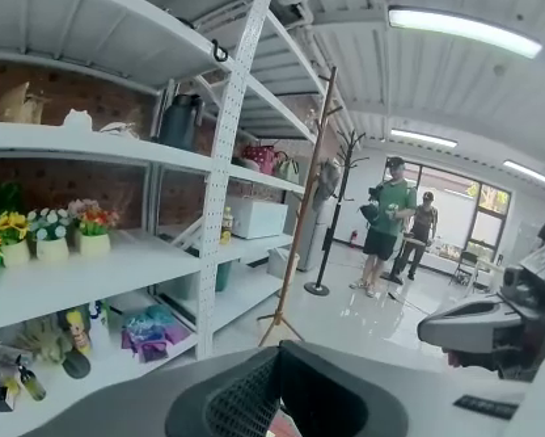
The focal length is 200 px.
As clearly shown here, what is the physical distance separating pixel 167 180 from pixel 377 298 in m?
2.476

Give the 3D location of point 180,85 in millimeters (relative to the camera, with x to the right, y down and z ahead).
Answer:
(-560, -831, 1081)

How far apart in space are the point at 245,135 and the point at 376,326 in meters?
2.079

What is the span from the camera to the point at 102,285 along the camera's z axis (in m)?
0.474

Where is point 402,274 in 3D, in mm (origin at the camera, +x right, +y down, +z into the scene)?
(2508, 1015, 3272)

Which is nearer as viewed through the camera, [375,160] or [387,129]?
[387,129]

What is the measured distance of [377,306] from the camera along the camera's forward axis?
188.0 cm

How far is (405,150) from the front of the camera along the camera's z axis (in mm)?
4384

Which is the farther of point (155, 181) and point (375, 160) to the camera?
point (375, 160)

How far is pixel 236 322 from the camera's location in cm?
130.4

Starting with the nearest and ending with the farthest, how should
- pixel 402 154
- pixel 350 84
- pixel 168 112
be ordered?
pixel 168 112
pixel 350 84
pixel 402 154

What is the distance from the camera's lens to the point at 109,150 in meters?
0.439

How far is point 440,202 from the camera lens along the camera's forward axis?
415.1cm

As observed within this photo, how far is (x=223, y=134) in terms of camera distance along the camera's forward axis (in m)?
0.778

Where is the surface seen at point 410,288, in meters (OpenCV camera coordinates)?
(2.216, 1.045, 2.635)

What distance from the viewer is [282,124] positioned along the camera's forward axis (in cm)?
138.5

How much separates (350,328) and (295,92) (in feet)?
6.807

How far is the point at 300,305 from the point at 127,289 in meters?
1.489

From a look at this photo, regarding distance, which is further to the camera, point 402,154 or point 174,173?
point 402,154

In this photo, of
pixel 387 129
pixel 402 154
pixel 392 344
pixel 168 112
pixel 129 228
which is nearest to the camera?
pixel 168 112

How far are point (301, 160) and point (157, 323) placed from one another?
7.577ft

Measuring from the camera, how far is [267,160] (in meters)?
1.309

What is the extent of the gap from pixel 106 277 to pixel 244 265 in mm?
1473
